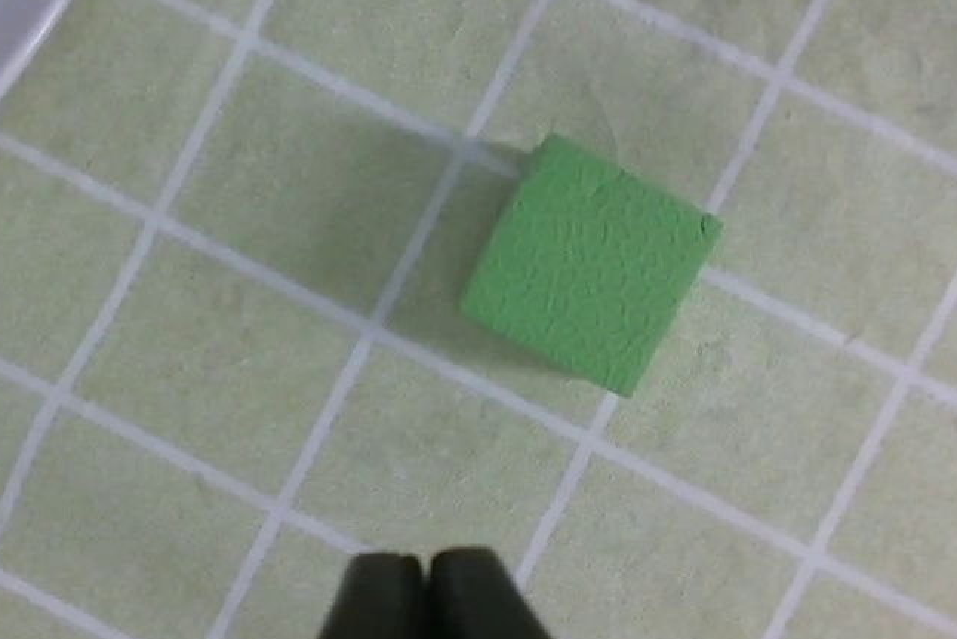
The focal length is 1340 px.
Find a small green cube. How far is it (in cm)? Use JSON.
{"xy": [594, 254], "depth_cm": 23.2}
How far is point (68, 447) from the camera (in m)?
0.27
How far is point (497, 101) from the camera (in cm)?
26.8
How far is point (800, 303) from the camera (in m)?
0.27
